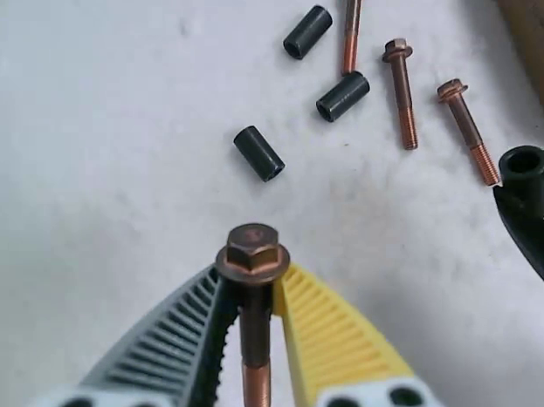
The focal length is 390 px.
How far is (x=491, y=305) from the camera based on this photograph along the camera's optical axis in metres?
0.245

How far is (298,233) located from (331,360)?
0.169 meters

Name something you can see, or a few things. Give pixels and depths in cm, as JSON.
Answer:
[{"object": "hex-headed bolt", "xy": [254, 254], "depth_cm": 11.1}]

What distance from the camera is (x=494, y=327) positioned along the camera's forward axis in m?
0.242

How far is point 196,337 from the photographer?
93mm

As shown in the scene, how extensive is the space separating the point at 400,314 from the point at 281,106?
157 mm

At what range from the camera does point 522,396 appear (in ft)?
0.764

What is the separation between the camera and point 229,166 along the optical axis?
0.267 m

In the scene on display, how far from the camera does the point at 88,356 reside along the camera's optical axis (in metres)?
0.242

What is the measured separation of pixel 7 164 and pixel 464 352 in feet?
1.052

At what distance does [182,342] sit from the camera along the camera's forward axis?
0.091 meters

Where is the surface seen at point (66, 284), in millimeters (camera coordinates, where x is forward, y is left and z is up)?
(252, 130, -52)

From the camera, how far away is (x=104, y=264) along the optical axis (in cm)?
25.5

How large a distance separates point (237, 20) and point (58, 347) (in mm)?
250

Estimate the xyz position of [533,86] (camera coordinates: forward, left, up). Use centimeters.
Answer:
(27.4, -18.2, 8.2)
